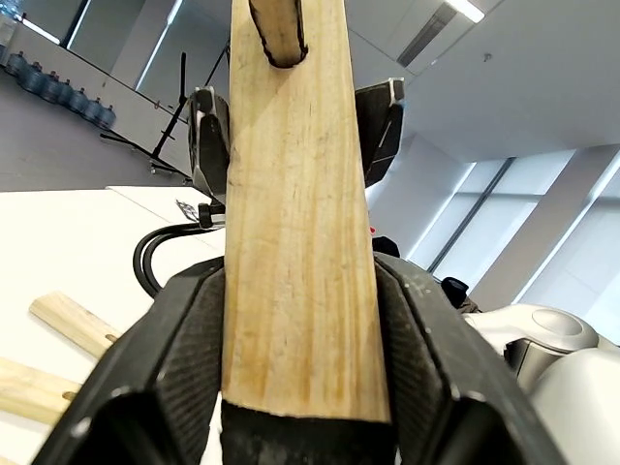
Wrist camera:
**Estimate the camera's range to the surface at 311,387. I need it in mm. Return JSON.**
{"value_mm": 68}

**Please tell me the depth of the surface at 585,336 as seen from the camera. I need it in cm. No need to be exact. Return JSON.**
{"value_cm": 26}

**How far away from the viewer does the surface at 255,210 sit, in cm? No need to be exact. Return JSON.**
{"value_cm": 8}

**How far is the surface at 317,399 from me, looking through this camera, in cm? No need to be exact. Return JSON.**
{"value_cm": 7}

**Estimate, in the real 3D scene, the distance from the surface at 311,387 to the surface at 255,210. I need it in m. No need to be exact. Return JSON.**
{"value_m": 0.05}

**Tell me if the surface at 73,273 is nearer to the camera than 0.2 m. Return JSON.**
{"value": false}

